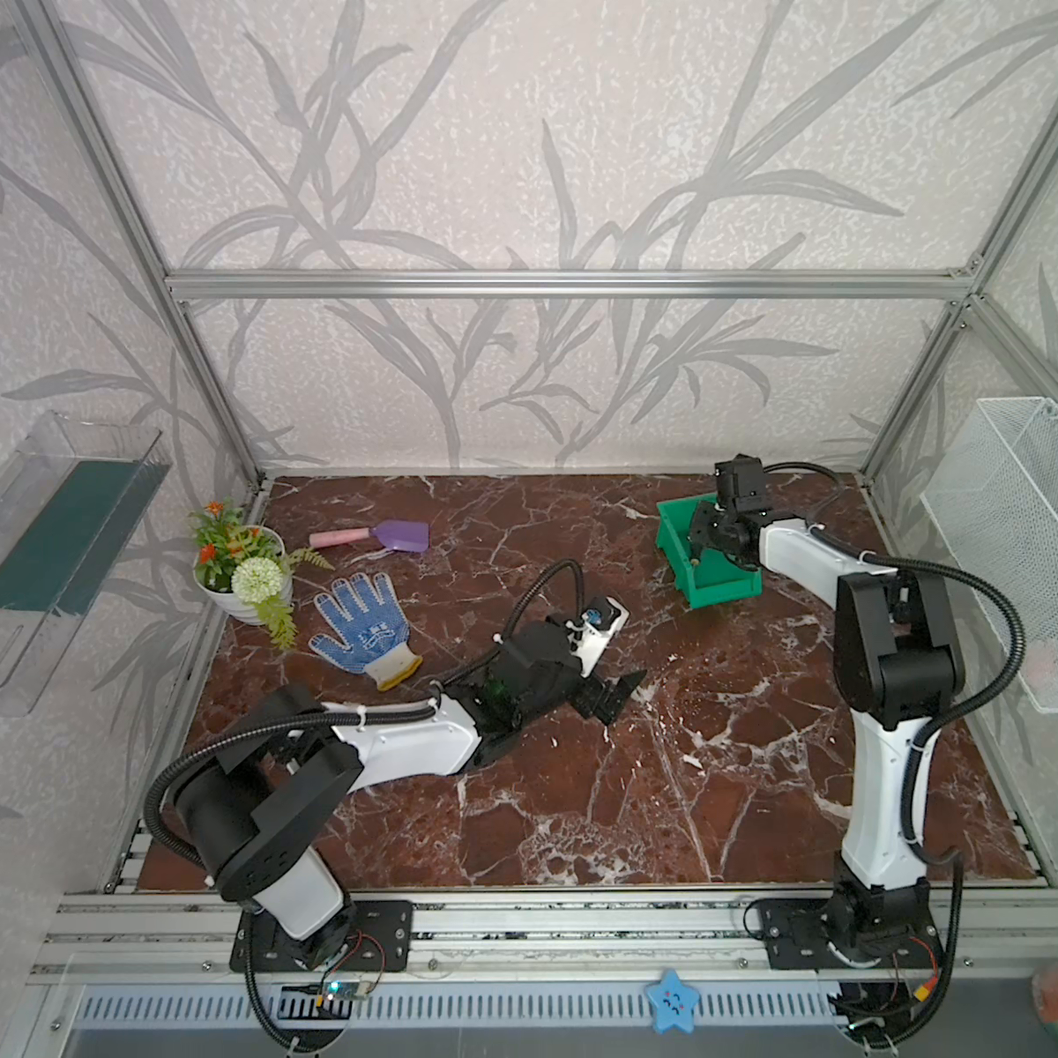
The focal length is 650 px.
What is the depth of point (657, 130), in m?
0.830
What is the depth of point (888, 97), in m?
0.803
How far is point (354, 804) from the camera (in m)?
0.852
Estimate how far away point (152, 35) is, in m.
0.743
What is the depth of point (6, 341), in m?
0.702
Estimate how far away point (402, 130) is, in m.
0.828
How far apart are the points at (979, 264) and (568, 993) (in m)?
1.099
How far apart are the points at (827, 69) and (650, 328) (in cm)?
39.1
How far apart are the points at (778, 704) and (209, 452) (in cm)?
102.1
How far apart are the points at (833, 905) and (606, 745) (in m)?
0.322
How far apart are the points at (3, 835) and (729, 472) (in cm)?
94.7
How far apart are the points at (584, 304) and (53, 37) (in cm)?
70.9
